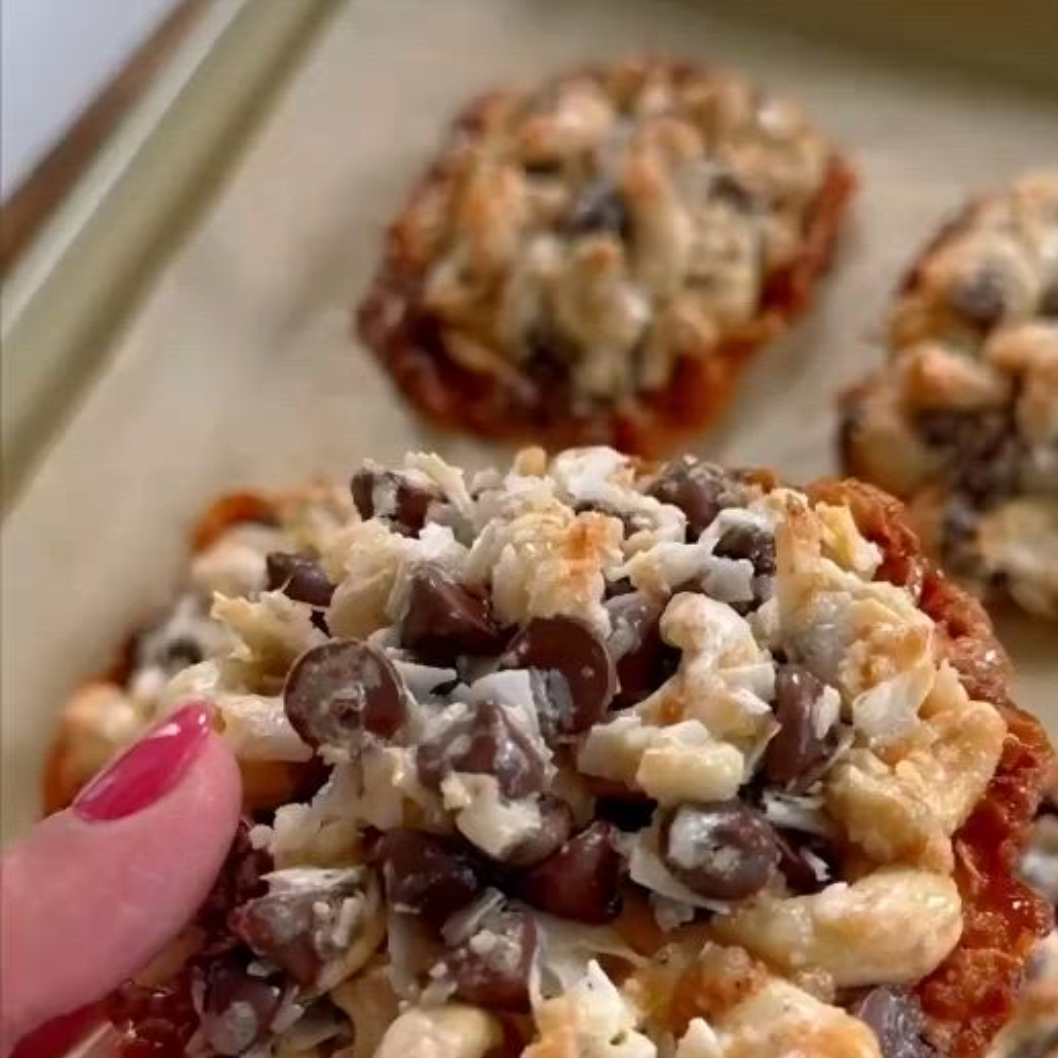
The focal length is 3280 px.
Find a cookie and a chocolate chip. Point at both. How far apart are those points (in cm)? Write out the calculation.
Cookie: pixel (598, 896), depth ~ 26.5 cm
Chocolate chip: pixel (305, 919), depth ~ 26.4 cm
Difference in the image plane ~ 2.4 cm
Depth difference = 26.5 - 26.4 = 0.1 cm
Distance = sqrt(difference in the image plane**2 + depth difference**2) = sqrt(2.4**2 + 0.1**2) = 2.4 cm
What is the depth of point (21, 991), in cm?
26.1
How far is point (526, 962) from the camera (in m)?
0.261
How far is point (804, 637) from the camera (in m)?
0.277
